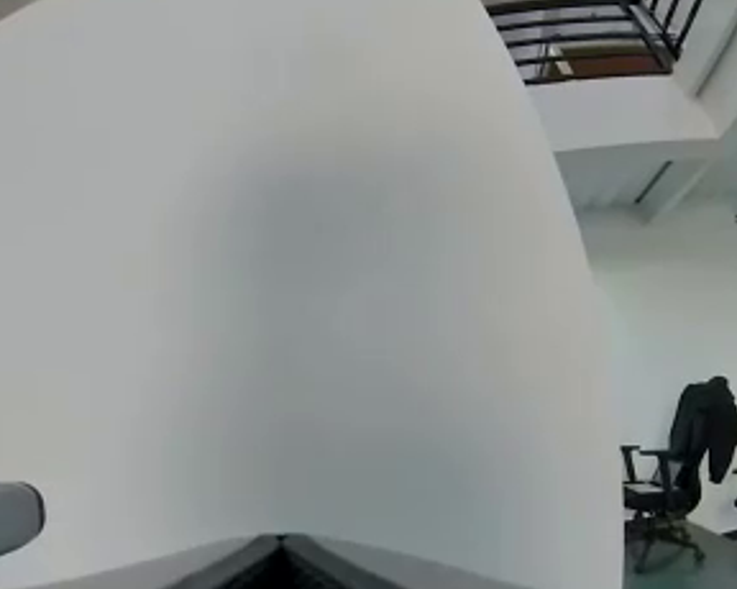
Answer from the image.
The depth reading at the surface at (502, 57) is 469 mm.
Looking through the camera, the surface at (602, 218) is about 3332 mm away.
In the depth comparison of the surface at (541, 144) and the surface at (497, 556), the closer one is the surface at (497, 556).
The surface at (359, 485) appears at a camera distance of 358 mm.
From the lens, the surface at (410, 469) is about 356 mm away.
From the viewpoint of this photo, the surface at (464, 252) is 408 mm away.
